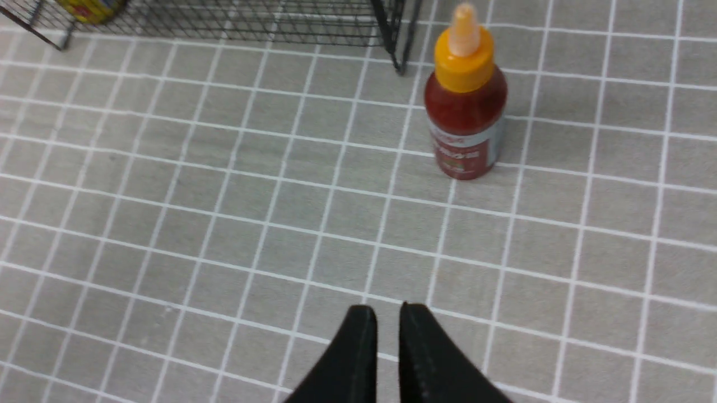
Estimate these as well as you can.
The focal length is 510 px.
Is there a red bottle in this image? (Y/N)
Y.
Range to the spot at pixel (x=28, y=347)? Give it in mm. Number only.
455
